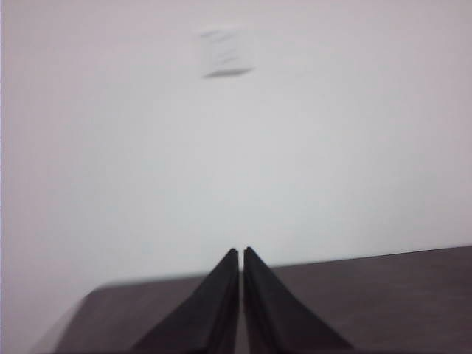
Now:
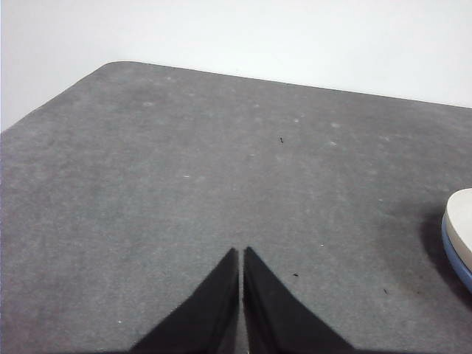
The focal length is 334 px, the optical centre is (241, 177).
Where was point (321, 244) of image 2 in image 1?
out of view
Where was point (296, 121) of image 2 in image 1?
hidden
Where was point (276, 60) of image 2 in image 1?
hidden
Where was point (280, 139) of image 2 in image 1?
out of view
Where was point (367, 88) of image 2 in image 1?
[312, 260]
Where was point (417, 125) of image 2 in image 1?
[361, 295]
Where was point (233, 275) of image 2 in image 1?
on the gripper
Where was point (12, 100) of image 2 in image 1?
out of view
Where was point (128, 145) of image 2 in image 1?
out of view
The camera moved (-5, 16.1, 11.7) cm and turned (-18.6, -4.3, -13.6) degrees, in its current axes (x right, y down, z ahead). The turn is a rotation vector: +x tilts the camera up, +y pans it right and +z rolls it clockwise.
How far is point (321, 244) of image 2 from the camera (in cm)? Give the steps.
In image 1: out of view, so can't triangulate
Depth by eye ≈ 30.6 cm
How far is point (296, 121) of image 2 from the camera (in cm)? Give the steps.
In image 1: hidden, so can't triangulate
Depth by eye ≈ 53.9 cm
